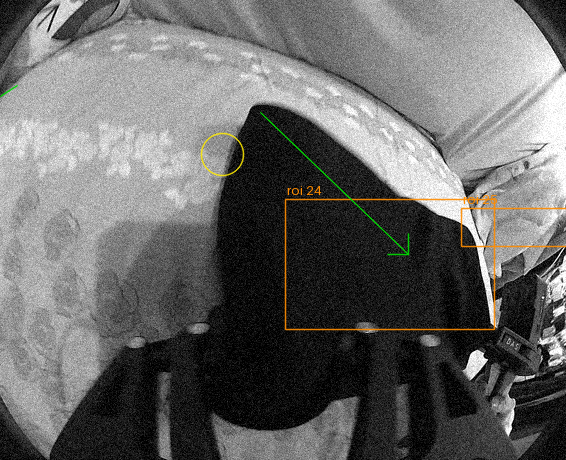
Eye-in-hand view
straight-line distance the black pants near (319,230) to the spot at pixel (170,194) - 4.3 inches
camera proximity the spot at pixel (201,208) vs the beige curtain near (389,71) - The spot at pixel (201,208)
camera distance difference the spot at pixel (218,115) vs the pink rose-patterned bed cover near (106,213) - 3.4 inches
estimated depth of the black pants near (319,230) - 6.0 inches
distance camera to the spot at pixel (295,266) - 5.1 inches
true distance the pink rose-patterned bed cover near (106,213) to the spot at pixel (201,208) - 2.8 inches
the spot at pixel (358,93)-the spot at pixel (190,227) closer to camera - The spot at pixel (190,227)
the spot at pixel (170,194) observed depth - 5.6 inches
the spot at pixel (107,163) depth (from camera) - 4.9 inches
